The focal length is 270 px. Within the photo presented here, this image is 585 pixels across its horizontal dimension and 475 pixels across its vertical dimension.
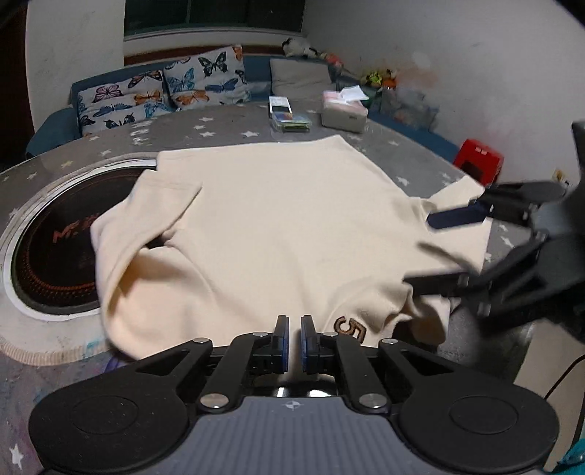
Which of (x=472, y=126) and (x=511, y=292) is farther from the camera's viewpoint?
(x=472, y=126)

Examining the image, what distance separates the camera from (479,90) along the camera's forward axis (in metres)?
1.381

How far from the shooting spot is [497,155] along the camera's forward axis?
136.6 centimetres

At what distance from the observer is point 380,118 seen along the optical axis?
1.794 metres

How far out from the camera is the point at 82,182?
0.915 ft

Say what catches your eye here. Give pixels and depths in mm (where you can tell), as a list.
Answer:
- grey star-print desk (227, 132): 415 mm
- round dark inset (48, 252)
- blue sofa (55, 126)
- red stool (479, 164): 1411 mm

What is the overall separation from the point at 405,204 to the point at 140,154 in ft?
1.210

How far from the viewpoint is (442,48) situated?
56.06 inches

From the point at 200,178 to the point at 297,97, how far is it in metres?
2.076

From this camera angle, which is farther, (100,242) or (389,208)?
(389,208)

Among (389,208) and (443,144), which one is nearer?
(389,208)

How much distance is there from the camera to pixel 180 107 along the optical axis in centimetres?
150.1

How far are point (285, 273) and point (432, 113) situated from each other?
2.191m

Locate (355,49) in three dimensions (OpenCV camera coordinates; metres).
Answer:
(0.605, -2.046, 2.057)

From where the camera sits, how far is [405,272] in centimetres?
22.0

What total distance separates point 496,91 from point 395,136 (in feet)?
5.629

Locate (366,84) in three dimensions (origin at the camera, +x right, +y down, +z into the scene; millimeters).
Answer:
(645, -1552, 2022)

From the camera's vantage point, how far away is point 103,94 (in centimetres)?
117.5
